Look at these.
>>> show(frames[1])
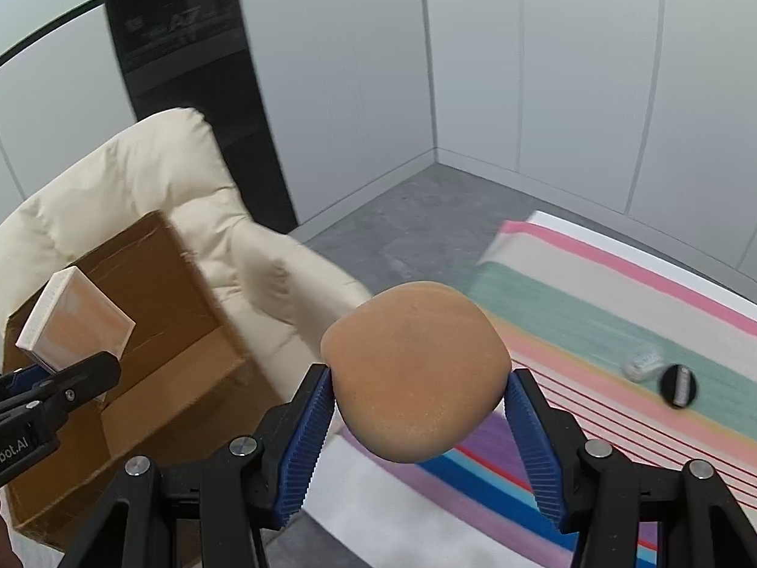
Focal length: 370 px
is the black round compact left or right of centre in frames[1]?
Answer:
right
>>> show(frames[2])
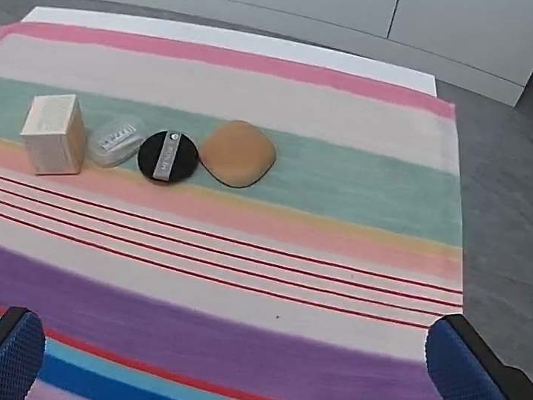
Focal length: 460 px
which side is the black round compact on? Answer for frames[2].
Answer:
left
